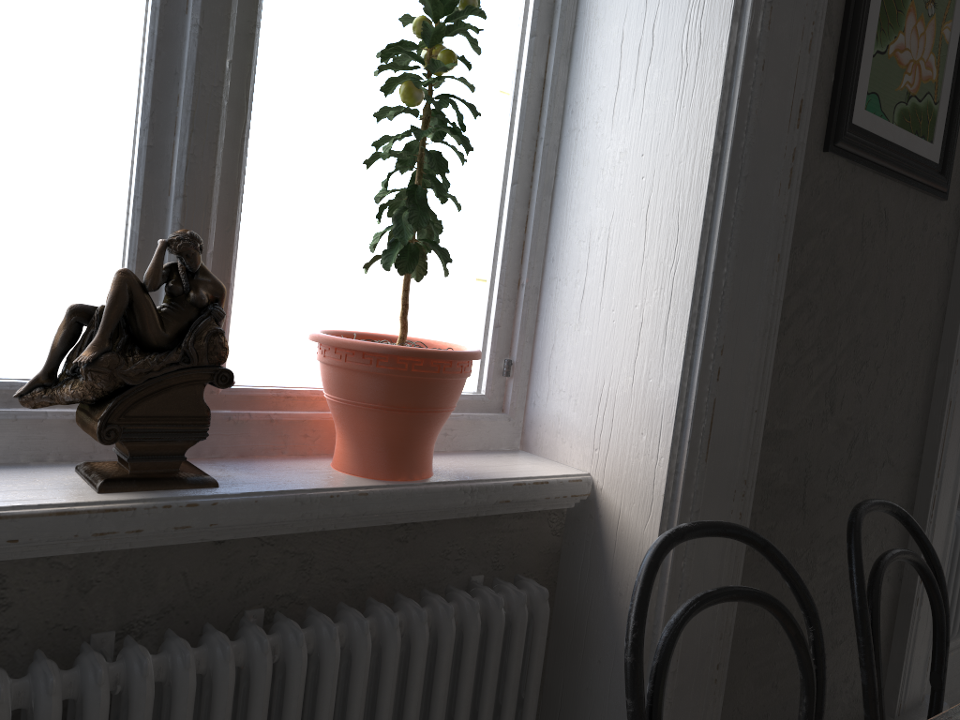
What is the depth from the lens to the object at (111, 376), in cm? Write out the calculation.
Opposite edges: (178, 230), (176, 488)
Physical size parallel to the image plane ≈ 32.6 cm
Size in pixels = √((178 − 176)² + (488 − 230)²) = 258 px
Focal length ≈ 830 px
Depth = focal length × physical size ÷ size in pixels = 830 × 32.6 ÷ 258 = 104.9 cm
